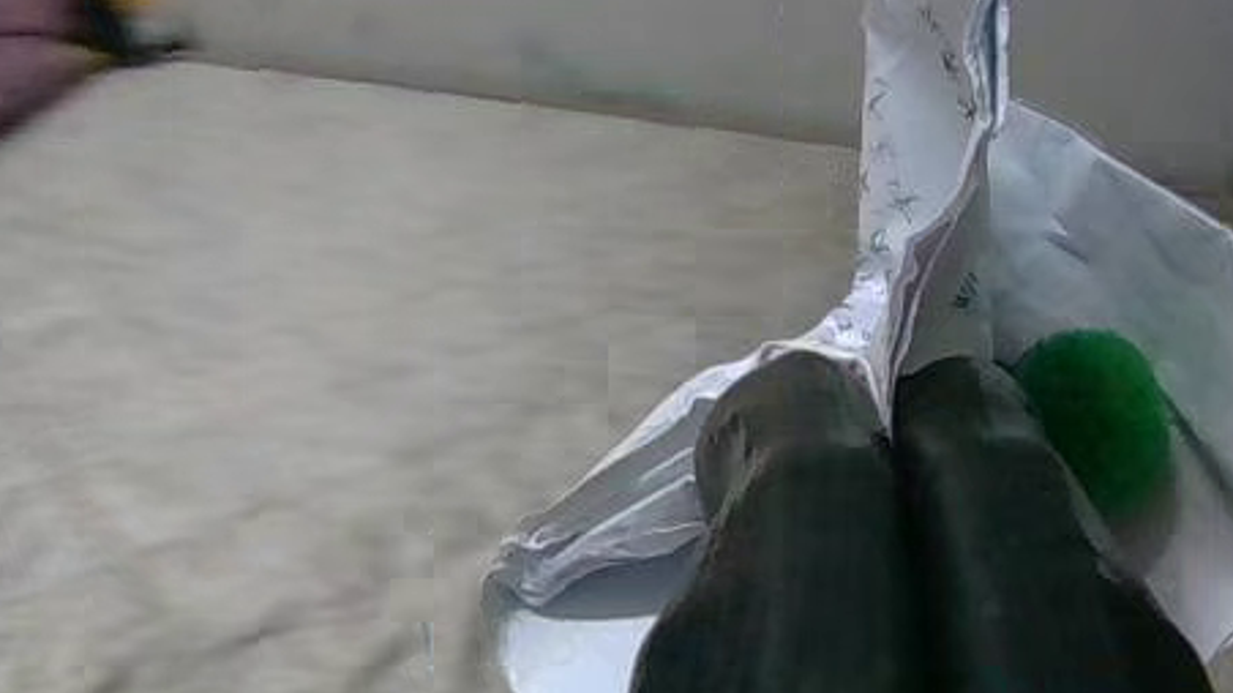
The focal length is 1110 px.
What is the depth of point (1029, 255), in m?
0.121
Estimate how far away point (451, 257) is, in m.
0.963
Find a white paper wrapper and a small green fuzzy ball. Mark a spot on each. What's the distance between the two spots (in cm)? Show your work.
White paper wrapper: at (1005, 236), depth ≈ 12.1 cm
Small green fuzzy ball: at (1089, 380), depth ≈ 11.3 cm
Offset across the image ≈ 1.7 cm
Depth offset = 12.1 - 11.3 = 0.8 cm
Total distance = sqrt(offset across the image^2 + depth offset^2) = sqrt(1.7^2 + 0.8^2) = 1.9 cm
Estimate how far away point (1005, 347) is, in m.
0.119
